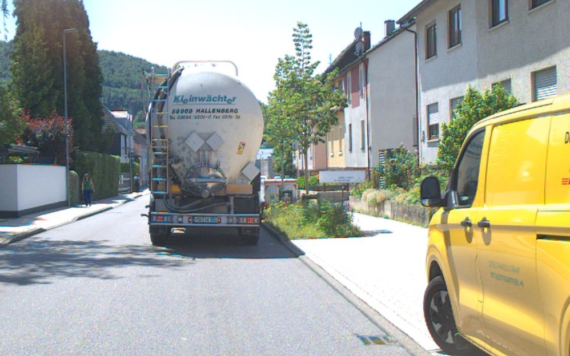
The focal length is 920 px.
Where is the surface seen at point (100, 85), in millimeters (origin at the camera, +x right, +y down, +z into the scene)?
(-12702, -6069, 62790)

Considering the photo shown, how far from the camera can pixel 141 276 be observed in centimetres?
1424

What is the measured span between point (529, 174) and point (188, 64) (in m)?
15.1

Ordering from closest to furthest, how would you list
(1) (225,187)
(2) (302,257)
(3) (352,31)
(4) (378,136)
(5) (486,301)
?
1. (5) (486,301)
2. (2) (302,257)
3. (1) (225,187)
4. (4) (378,136)
5. (3) (352,31)

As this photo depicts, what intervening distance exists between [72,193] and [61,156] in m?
2.00

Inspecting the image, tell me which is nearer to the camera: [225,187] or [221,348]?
[221,348]

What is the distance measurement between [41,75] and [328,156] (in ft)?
67.7

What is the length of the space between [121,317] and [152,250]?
8910 mm

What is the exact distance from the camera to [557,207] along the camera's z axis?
5.30 metres

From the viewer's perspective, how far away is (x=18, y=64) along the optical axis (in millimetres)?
53208

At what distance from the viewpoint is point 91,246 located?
811 inches

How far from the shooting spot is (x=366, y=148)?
4886cm

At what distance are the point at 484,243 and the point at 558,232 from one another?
131 centimetres

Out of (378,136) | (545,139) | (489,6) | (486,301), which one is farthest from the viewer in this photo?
(378,136)

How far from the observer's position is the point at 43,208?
37.9m

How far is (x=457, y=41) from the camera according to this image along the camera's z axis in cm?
3166

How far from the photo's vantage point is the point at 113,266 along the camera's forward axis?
1574 centimetres

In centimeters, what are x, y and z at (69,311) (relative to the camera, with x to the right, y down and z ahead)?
(-248, 147, 1051)

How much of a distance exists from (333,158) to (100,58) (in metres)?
18.0

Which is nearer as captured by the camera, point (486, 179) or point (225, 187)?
point (486, 179)

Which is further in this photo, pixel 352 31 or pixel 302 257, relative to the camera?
pixel 352 31

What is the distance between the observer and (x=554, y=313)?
5.44m

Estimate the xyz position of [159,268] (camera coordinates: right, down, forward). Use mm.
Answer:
(-2116, 1459, 15351)
